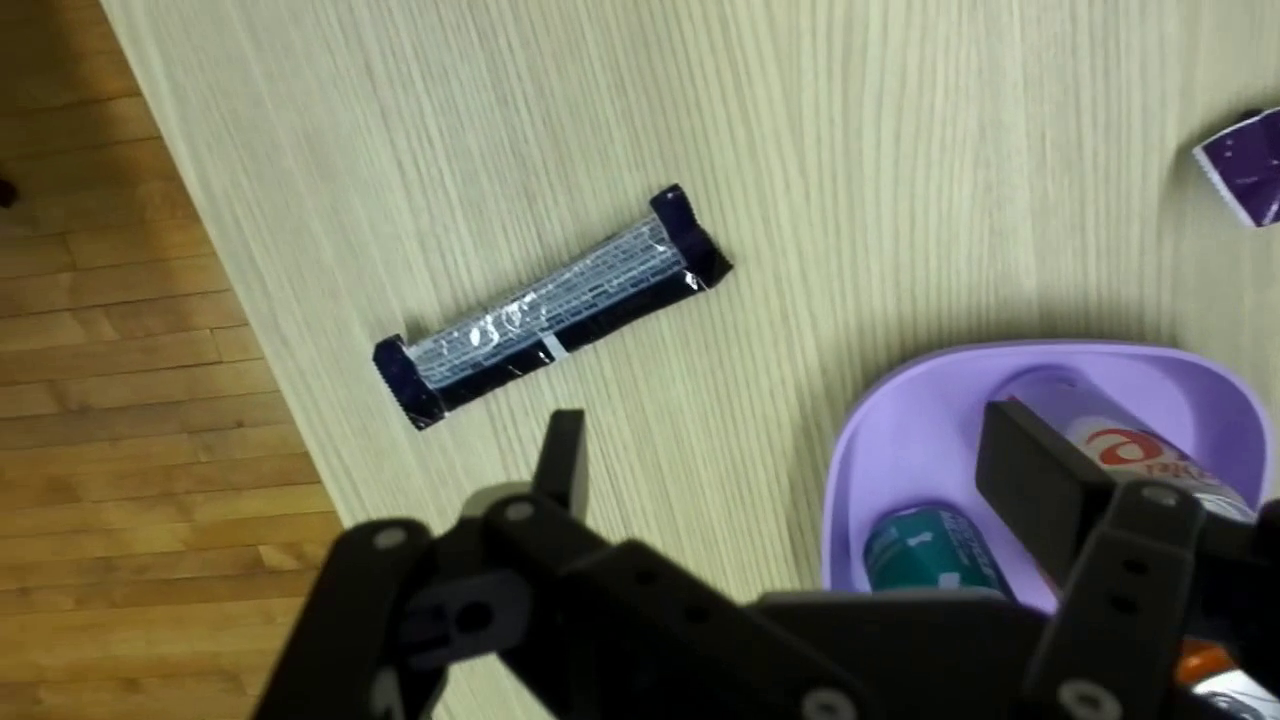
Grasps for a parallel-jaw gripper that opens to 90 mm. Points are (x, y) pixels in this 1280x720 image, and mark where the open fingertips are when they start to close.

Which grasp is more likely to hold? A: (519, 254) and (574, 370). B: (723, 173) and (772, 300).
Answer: A

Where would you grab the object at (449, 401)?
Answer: [[518, 256], [584, 365]]

